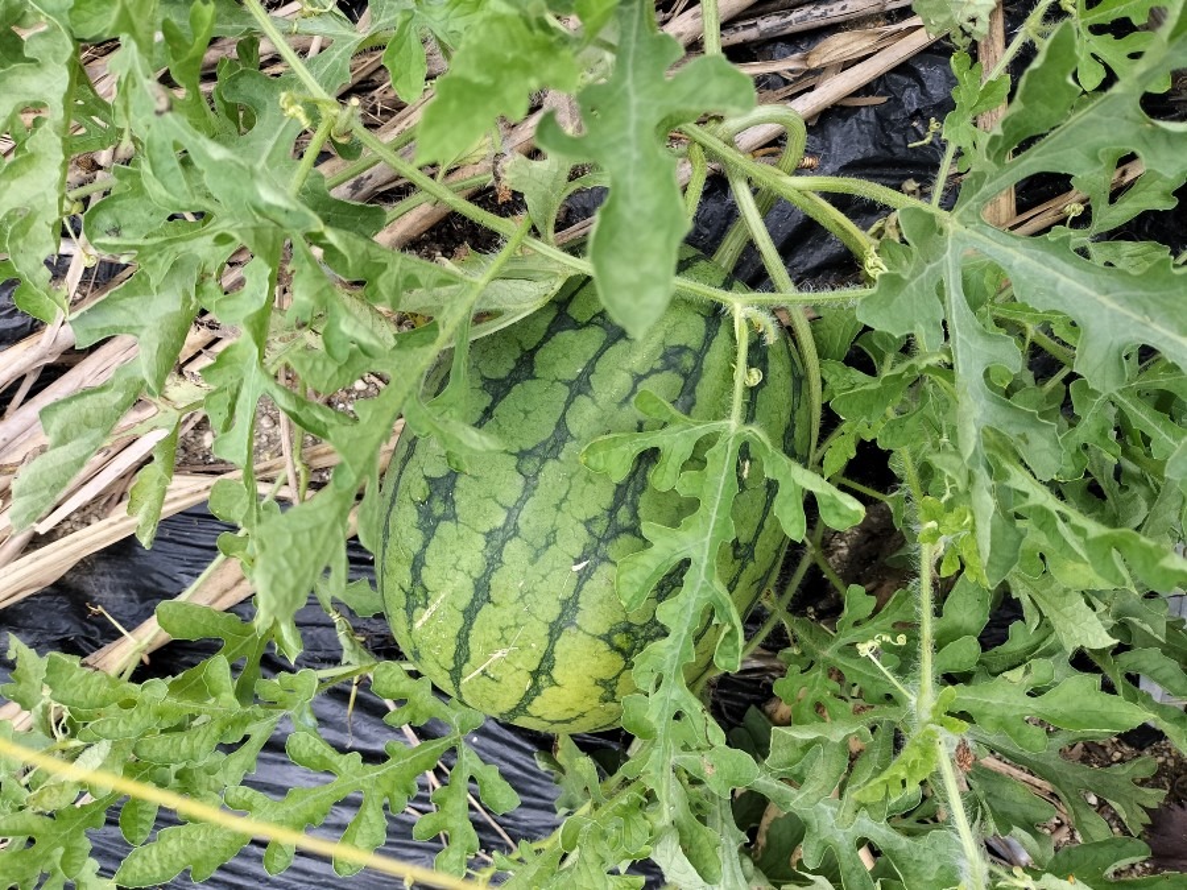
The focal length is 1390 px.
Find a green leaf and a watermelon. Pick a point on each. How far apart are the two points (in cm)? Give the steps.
Green leaf: at (1046, 706), depth: about 63.4 cm
Watermelon: at (562, 517), depth: about 68.4 cm
Gap across the image: about 23.6 cm
Depth gap = 68.4 - 63.4 = 5.0 cm
Straight-line distance = sqrt(gap across the image^2 + depth gap^2) = sqrt(23.6^2 + 5.0^2) = 24.1 cm
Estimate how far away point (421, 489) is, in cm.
70.8
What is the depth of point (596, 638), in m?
0.70
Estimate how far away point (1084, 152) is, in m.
0.55
